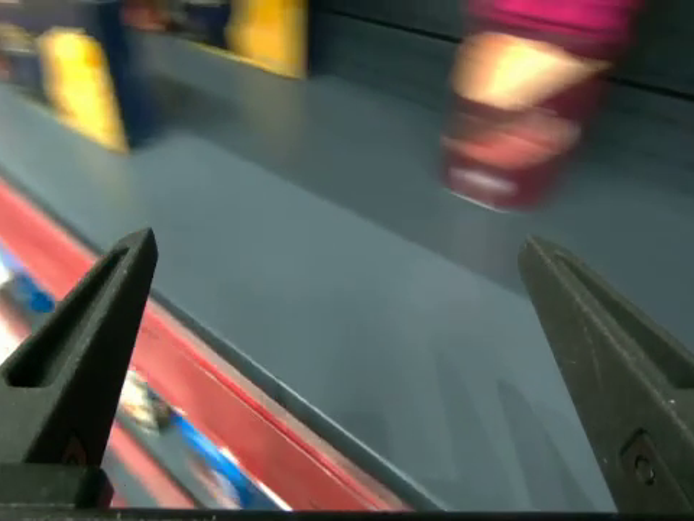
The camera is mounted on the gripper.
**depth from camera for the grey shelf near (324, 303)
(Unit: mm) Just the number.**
268

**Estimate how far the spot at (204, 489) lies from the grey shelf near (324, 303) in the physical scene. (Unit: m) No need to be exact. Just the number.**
0.39

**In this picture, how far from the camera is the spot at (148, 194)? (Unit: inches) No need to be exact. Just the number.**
13

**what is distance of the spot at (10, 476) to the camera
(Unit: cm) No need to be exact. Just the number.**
6

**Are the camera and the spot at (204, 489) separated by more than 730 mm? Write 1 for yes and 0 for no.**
0

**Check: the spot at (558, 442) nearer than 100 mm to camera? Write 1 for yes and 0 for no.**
0

